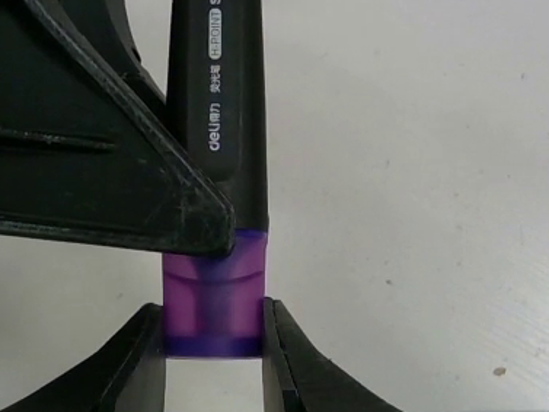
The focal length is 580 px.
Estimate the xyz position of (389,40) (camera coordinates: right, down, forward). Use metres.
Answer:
(0.074, -0.107, 0.384)

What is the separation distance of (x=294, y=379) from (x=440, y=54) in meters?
0.321

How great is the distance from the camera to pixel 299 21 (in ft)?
1.345

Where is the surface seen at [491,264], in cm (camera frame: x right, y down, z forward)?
(11.4, 3.1, 30.9)

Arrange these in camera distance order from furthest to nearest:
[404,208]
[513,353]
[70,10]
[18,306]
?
[18,306] > [404,208] > [513,353] > [70,10]

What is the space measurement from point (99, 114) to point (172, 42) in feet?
0.099

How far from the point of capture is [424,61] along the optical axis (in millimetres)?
371

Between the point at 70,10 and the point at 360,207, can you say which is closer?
the point at 70,10

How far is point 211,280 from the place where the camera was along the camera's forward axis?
138 mm

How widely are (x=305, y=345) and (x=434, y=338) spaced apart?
8.27 inches

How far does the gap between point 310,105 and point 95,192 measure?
25.8 centimetres

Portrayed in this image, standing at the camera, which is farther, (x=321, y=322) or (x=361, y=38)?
(x=361, y=38)

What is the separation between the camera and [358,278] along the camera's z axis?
1.059 feet

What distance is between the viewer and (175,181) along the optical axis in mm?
136

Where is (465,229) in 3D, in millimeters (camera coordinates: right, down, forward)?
(104, 13, 321)

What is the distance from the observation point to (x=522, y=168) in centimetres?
32.7

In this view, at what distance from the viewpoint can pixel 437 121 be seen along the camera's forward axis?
0.352 meters

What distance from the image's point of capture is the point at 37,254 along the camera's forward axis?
15.02 inches

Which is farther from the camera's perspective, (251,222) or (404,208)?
(404,208)

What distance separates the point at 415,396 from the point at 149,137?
0.216 metres

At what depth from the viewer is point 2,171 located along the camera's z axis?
139 mm

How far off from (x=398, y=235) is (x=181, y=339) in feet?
0.694

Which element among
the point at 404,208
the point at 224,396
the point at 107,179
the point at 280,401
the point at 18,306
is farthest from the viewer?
the point at 18,306
